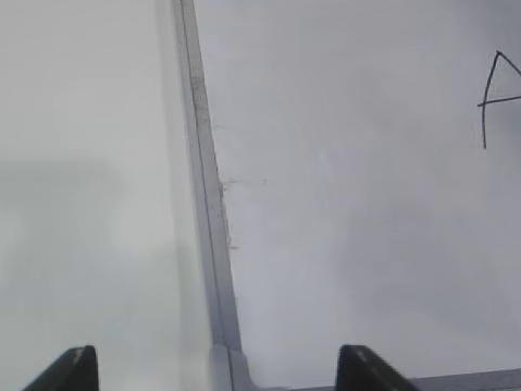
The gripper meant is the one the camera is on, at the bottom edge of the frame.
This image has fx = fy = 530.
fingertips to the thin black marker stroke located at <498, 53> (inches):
17
